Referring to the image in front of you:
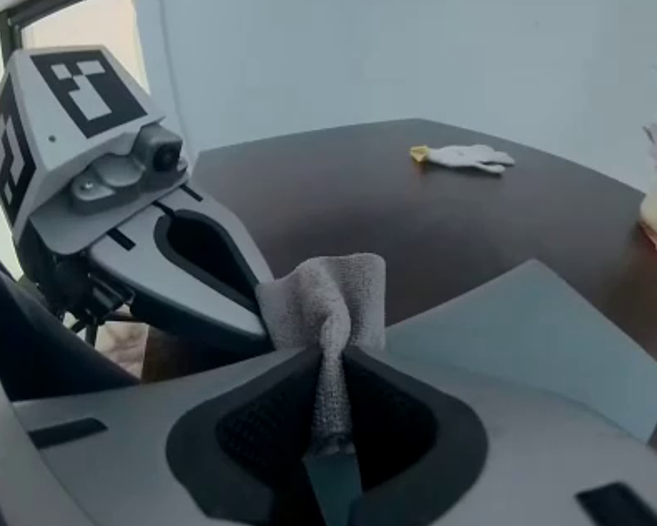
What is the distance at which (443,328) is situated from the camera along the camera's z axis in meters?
0.158

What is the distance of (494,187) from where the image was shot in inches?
13.38

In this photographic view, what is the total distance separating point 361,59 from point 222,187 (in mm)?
1183

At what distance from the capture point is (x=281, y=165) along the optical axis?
1.575ft

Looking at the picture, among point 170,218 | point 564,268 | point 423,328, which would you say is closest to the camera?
point 170,218

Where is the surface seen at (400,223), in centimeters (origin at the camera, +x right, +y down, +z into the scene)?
(8.2, -4.4, 28.1)

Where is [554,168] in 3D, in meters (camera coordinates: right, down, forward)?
(0.470, -0.176, 0.392)

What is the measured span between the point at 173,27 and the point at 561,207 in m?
1.557

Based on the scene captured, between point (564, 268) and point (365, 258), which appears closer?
point (365, 258)

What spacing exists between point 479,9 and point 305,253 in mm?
860

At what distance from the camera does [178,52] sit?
0.843 metres

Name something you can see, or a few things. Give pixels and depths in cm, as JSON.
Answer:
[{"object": "cloth", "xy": [330, 293], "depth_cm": 13.4}]

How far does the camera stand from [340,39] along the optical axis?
100.5cm

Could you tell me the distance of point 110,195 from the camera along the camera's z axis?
0.097 metres

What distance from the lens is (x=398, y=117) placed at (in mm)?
972

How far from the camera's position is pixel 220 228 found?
0.510 ft

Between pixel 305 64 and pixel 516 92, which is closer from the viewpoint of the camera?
pixel 516 92

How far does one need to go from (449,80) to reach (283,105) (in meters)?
0.824
